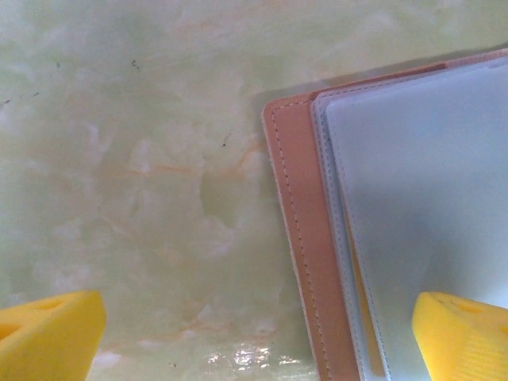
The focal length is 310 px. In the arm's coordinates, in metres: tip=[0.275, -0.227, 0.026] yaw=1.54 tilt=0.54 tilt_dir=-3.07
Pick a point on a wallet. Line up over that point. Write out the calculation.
Wallet: pixel (390, 170)
Spot straight below the gripper: (259, 277)
Error right in the picture: about 0.042 m
Error up in the picture: about 0.036 m
Picture right, in the arm's axes = (cos(yaw), sin(yaw)) = (cos(1.54), sin(1.54)) = (0.031, 1.000)
Picture up, in the arm's axes = (-sin(yaw), cos(yaw)) = (-1.000, 0.031)
Move = error right * picture right + error up * picture up = 0.042 * (0.031, 1.000) + 0.036 * (-1.000, 0.031) = (-0.035, 0.043) m
Target = tip + move = (0.275, -0.227) + (-0.035, 0.043) = (0.240, -0.184) m
Distance to move = sqrt((-0.035)^2 + 0.043^2) = 0.055 m
Lined up before the move (within 0.02 m)? 0.055 >= 0.02, so no
